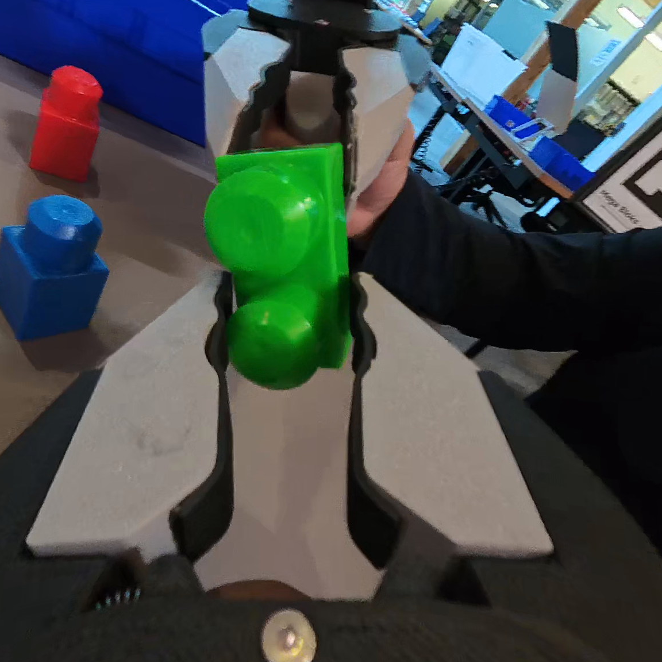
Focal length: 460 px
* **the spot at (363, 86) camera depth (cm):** 16
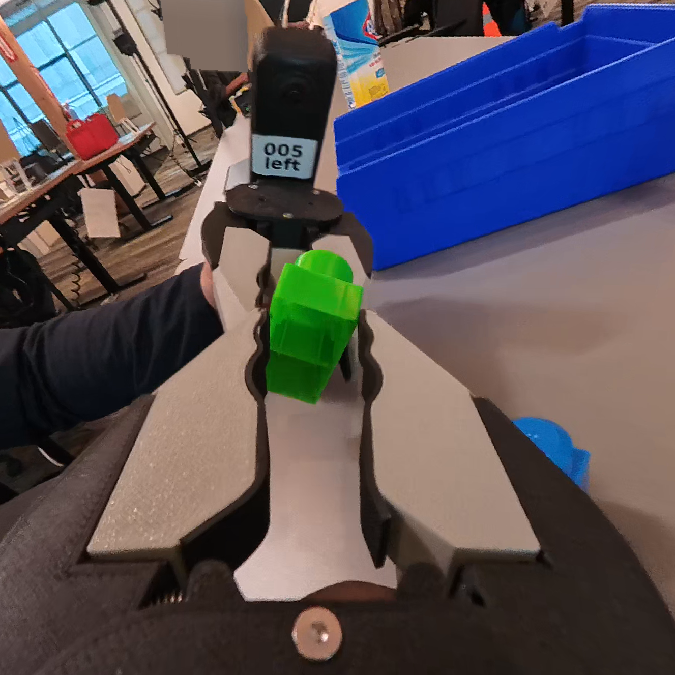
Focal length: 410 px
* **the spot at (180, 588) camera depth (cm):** 6
